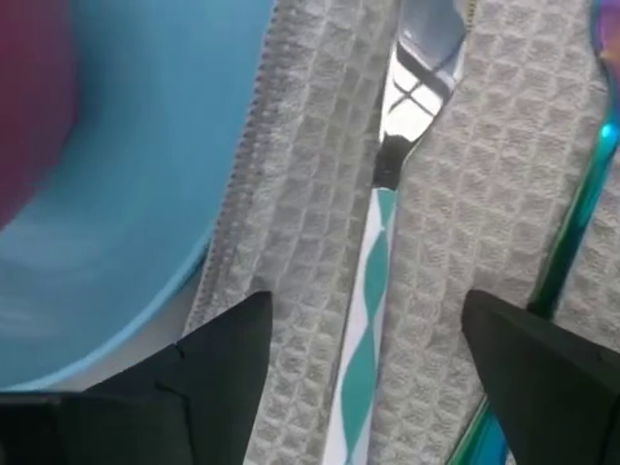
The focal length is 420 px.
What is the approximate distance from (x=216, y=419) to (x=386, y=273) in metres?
0.055

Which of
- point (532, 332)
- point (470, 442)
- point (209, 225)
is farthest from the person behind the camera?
point (209, 225)

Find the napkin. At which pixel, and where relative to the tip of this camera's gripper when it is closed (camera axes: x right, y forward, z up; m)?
(504, 220), offset (0.030, -0.011, 0.022)

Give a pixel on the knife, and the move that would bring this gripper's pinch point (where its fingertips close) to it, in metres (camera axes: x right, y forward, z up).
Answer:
(381, 220), offset (0.002, -0.002, 0.022)

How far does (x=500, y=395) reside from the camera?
0.087 meters

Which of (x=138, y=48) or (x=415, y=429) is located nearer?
(x=415, y=429)

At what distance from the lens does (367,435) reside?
10.9cm

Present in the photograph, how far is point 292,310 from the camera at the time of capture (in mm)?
112

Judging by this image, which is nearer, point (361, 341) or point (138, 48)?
point (361, 341)

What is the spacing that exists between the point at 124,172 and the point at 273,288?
0.066 m

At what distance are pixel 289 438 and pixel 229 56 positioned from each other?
0.110m

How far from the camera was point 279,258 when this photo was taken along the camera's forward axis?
0.113 metres

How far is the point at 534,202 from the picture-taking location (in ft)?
0.312

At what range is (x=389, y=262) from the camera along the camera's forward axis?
10.6cm

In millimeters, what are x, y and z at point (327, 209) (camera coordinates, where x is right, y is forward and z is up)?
(5, 110, 6)

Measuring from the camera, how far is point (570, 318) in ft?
0.306

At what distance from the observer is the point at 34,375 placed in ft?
0.473

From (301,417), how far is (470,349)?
48 mm

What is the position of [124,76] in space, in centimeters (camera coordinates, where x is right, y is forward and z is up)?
(-6.0, 13.8, 5.0)
